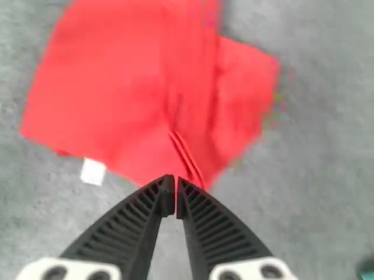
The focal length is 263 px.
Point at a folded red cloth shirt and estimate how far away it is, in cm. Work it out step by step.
Location: (146, 93)
Opposite edges: (48, 42), (261, 124)
Size in pixels = √((261 - 48)² + (124 - 42)²) = 228 px
True size ≈ 18.6 cm
Depth = focal length · true size / size in pixels = 263 · 18.6 / 228 = 21.5 cm
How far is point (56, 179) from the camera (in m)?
0.232
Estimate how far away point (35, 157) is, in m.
0.230
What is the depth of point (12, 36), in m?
0.219
